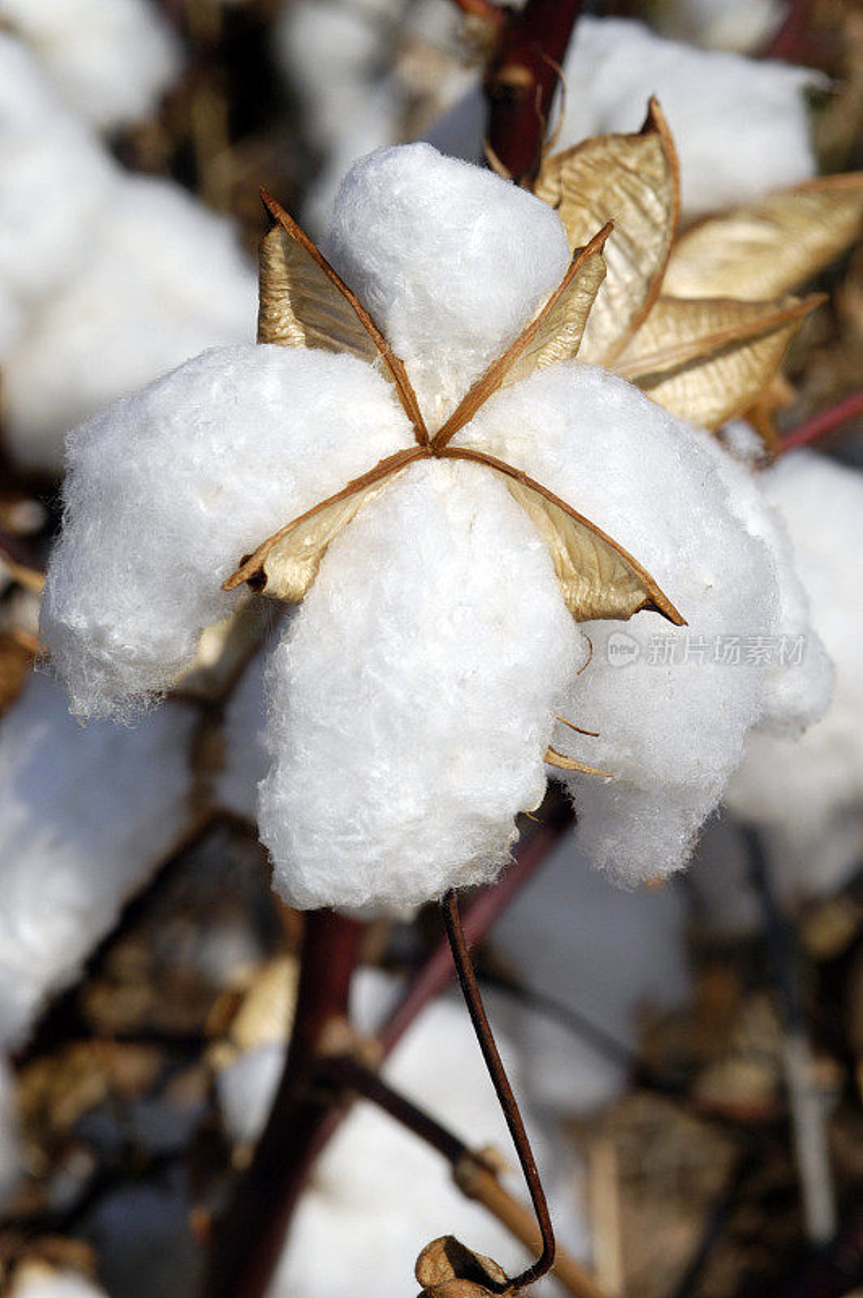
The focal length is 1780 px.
Edge to edge, the dried leaf at [635, 219] spans 1.9 cm.
At full length, the thin brown stalk at [500, 1089] measures close to 4.4 cm.
